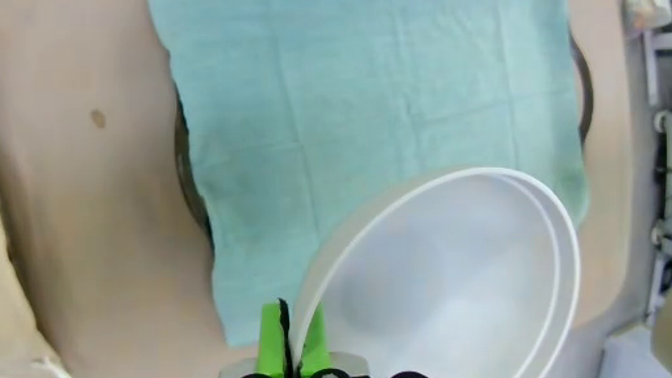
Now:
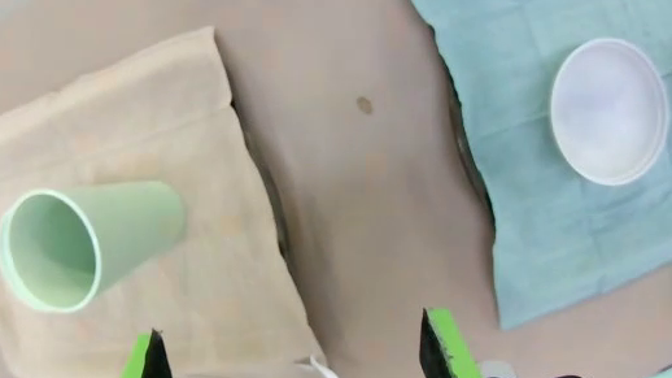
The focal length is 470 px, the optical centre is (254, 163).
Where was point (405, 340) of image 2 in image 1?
[134, 347]
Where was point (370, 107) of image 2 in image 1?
[103, 121]
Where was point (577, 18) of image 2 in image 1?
[338, 53]
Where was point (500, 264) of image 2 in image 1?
[224, 285]
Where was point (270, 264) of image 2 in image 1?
[2, 267]
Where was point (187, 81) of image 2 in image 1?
out of view
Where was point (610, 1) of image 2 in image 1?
[382, 39]
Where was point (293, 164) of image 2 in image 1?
[26, 171]
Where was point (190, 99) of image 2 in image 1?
out of view
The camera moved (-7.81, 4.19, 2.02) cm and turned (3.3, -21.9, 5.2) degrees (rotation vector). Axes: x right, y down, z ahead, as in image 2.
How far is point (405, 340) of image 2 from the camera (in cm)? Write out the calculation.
Match in image 1: (134, 347)
Lens distortion: too large to triangulate
Estimated depth ≈ 41.7 cm
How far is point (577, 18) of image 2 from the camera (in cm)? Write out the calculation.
Match in image 1: (338, 53)
Lens distortion: too large to triangulate
Estimated depth ≈ 35.1 cm
